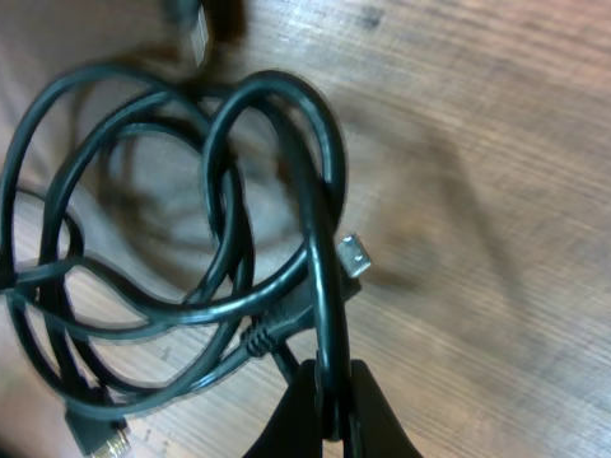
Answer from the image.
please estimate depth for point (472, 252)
11.6 centimetres
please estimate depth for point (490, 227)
11.1 centimetres
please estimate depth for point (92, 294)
21.3 centimetres
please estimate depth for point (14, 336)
26.7 centimetres
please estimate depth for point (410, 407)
14.6 centimetres
